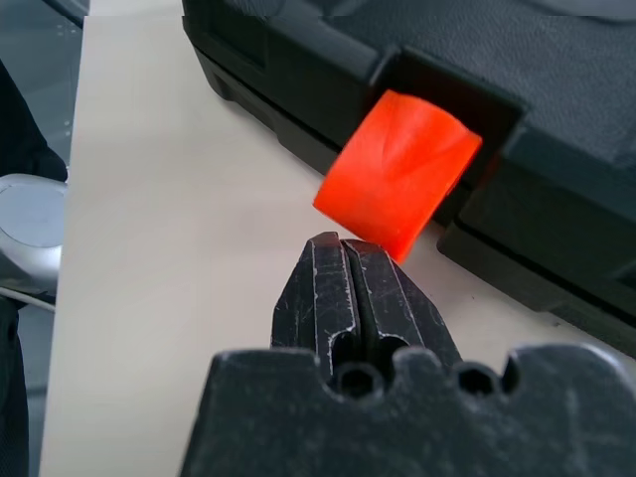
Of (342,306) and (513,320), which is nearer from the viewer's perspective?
(342,306)

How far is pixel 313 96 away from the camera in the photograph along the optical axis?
12.8 cm

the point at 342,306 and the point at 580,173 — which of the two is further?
the point at 580,173

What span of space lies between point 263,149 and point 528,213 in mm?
107

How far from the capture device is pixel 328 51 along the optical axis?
0.371 feet

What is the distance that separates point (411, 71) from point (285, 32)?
4.1cm

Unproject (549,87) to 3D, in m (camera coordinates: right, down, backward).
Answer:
(0.059, -0.037, -0.098)

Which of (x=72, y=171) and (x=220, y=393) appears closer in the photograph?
(x=220, y=393)

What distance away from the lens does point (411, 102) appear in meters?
0.104

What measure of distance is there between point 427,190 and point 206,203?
0.092m

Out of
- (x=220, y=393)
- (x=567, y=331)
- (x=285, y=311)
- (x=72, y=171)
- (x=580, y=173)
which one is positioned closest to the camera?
(x=220, y=393)

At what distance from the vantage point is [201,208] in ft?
0.512

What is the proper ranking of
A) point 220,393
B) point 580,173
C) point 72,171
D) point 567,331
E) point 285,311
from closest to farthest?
point 220,393, point 285,311, point 580,173, point 567,331, point 72,171

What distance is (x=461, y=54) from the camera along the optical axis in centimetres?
10.3

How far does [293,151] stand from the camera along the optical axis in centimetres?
16.5

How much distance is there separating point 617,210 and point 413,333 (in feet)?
0.200

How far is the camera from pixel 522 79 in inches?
3.90

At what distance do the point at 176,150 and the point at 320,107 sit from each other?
0.243 feet

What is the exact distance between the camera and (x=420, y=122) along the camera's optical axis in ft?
0.334

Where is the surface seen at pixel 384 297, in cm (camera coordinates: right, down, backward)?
(1.2, 1.1, -6.9)

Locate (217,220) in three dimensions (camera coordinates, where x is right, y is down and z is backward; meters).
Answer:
(-0.037, -0.006, -0.153)

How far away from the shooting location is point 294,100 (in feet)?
0.451

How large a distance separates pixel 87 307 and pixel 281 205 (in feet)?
0.260
